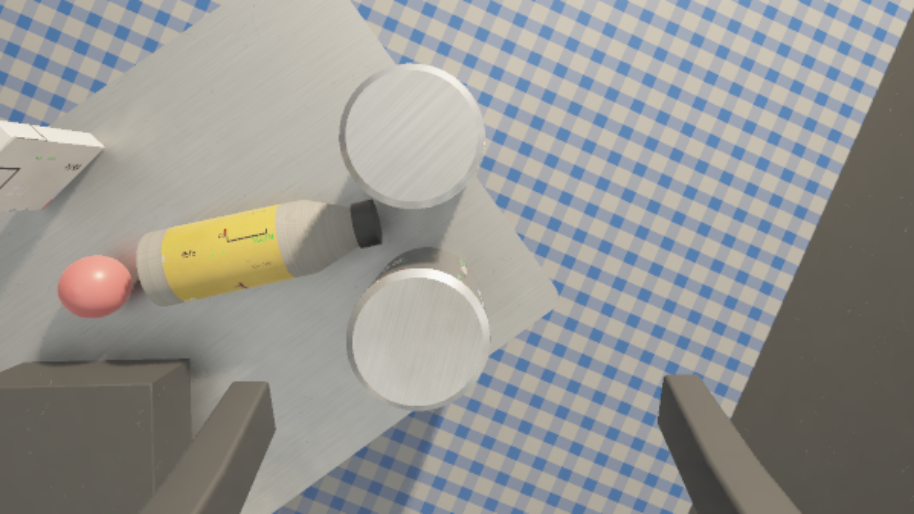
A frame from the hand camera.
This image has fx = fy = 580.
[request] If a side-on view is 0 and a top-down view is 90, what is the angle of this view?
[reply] 83°.
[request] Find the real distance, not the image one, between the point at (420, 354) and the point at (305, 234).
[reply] 111 mm.
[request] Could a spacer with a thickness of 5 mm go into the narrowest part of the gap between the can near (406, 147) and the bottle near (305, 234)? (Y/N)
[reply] Y.
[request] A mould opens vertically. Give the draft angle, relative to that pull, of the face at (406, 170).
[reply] 90°.
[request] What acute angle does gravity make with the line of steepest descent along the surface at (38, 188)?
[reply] 0°.
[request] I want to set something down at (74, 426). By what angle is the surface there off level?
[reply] 0°.
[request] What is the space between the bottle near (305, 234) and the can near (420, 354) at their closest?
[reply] 13 mm.
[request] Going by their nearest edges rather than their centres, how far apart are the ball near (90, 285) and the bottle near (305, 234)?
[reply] 23 mm.
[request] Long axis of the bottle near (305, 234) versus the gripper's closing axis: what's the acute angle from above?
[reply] 12°.
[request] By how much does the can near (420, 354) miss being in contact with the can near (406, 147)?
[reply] 30 mm.
